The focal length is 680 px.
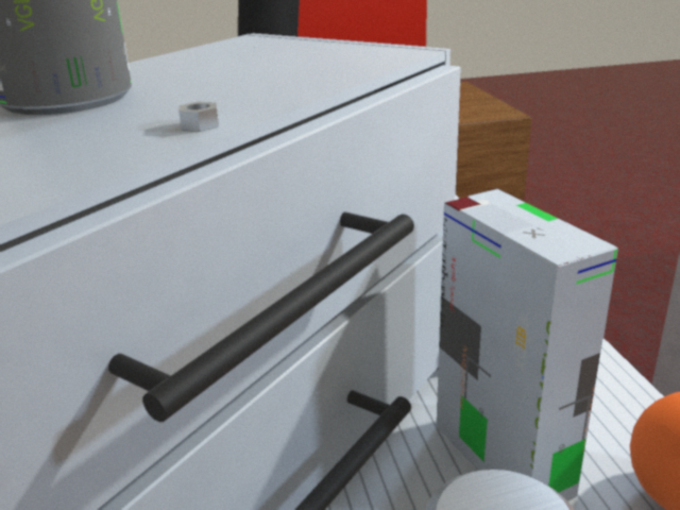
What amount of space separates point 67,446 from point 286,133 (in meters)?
0.158

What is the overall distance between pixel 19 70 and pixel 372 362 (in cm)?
24.6

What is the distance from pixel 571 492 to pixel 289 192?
247 mm

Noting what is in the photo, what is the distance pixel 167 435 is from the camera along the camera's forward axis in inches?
10.80

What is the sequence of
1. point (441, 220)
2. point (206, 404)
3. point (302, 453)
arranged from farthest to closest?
point (441, 220) → point (302, 453) → point (206, 404)

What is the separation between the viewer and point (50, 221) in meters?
0.222

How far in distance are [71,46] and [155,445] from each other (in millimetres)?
182

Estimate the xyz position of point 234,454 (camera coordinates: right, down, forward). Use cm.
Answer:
(-4.9, 9.2, 31.6)

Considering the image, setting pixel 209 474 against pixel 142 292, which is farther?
pixel 209 474

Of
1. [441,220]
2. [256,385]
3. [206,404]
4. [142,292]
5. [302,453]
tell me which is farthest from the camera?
[441,220]

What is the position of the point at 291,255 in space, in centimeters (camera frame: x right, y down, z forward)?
(-2.3, 0.0, 31.9)

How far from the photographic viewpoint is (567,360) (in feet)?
1.139

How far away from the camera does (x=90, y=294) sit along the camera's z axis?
22.7 centimetres

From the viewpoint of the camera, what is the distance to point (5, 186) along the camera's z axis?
0.781 ft

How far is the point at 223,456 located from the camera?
1.016ft

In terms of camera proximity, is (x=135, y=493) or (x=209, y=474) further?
(x=209, y=474)

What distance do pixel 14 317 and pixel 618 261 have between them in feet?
8.164

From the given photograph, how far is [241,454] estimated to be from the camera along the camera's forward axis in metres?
0.321

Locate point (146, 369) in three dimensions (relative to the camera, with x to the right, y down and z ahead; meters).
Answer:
(-0.066, 0.039, 0.233)

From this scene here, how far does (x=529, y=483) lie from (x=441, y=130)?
0.242 meters

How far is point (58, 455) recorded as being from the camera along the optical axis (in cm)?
23.1

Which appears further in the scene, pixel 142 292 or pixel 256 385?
pixel 256 385

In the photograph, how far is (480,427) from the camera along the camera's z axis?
41.0cm
